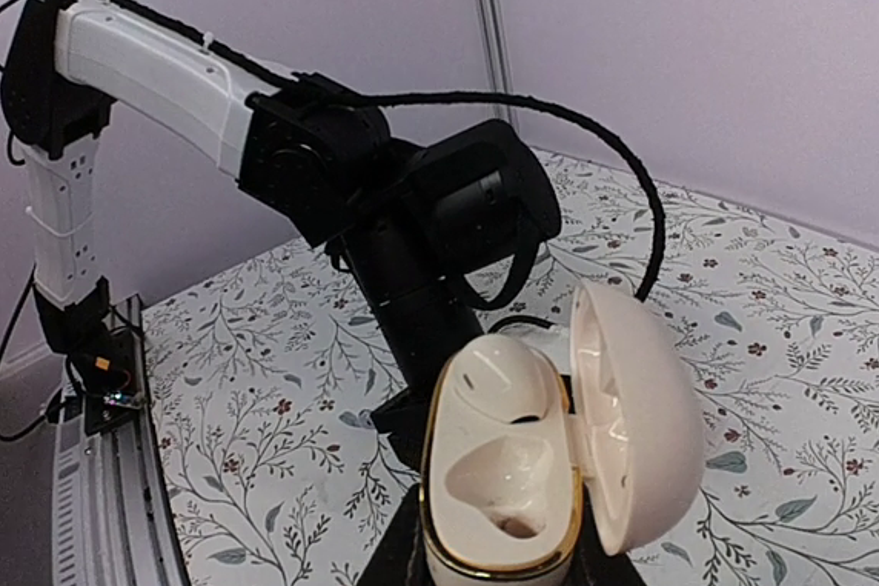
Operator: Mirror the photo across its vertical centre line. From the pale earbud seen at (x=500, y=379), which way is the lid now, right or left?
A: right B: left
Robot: B
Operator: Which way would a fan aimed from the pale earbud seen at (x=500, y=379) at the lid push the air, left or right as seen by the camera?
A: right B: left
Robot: A
